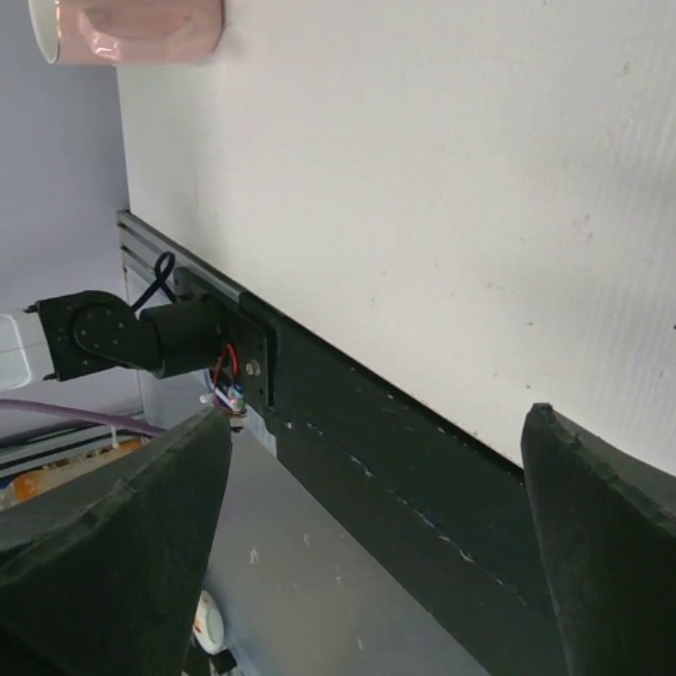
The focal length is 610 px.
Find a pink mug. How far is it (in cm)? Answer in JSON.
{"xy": [93, 31], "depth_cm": 36.9}
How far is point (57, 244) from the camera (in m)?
0.731
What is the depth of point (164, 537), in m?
0.102
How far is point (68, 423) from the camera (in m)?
0.821
